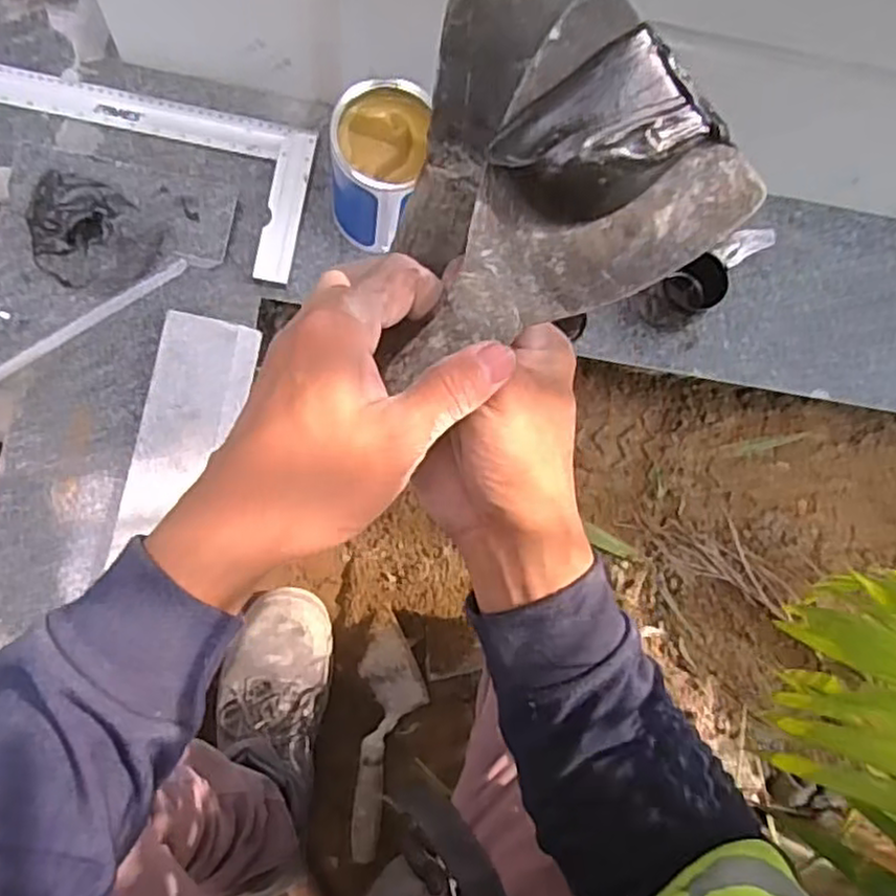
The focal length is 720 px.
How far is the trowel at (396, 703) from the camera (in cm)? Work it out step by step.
Edges: (386, 612), (374, 860)
Actual span ~ 25.3 cm
Apparent span = sqrt((386 - 374)**2 + (860 - 612)**2) = 248 px
Depth = focal length * actual span / apparent span = 720 * 25.3 / 248 = 73.5 cm
